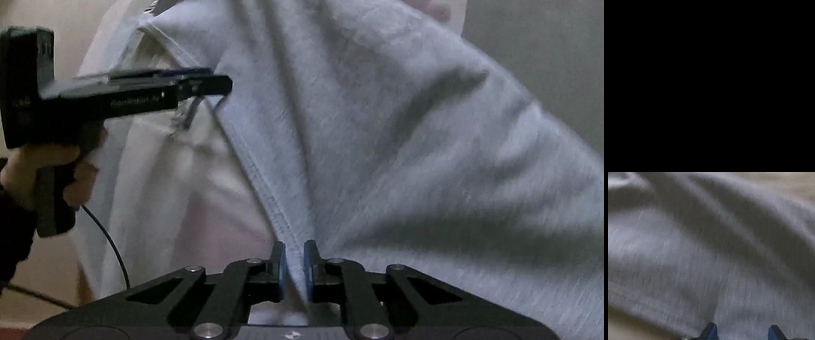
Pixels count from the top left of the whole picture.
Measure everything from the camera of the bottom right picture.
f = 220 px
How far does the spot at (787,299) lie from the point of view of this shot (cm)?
17.1 cm
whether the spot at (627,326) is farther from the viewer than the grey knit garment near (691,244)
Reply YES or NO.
NO
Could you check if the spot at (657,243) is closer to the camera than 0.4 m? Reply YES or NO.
YES
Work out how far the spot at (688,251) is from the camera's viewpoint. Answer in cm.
18.9 cm
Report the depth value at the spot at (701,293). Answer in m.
0.173 m
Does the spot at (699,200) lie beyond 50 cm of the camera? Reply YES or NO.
NO
